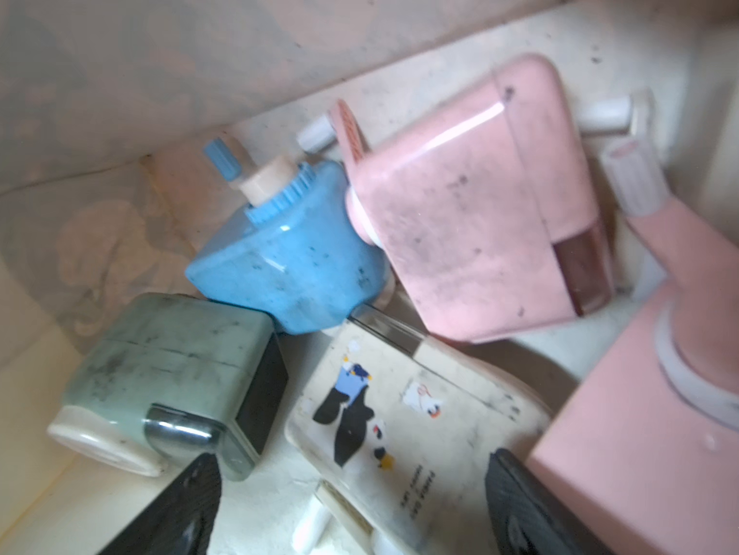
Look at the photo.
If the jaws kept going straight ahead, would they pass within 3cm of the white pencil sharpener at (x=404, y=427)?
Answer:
yes
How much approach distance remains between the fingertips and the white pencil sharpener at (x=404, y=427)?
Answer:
Approximately 22mm.
